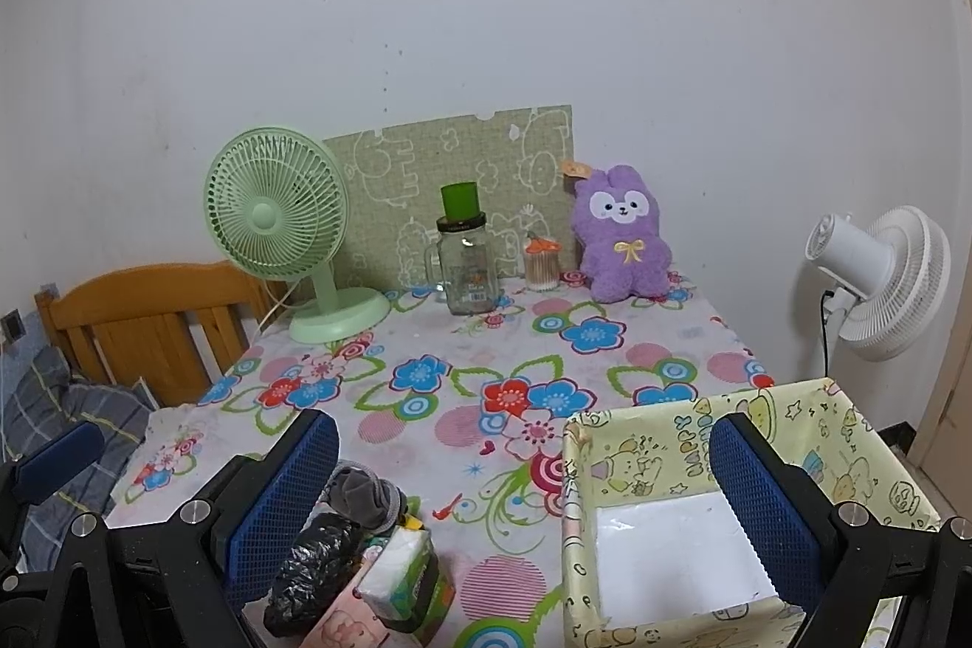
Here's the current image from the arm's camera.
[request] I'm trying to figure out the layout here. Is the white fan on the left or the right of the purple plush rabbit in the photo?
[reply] right
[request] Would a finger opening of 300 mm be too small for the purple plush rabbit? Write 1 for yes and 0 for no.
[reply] 0
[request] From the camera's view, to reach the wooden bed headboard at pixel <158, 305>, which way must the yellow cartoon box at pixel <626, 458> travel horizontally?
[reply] left
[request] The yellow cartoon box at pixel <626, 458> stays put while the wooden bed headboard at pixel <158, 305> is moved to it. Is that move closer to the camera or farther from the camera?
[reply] closer
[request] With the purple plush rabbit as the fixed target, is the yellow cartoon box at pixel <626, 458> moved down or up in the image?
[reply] up
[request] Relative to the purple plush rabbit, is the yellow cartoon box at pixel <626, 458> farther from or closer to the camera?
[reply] closer
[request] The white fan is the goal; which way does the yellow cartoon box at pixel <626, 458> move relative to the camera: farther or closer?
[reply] farther
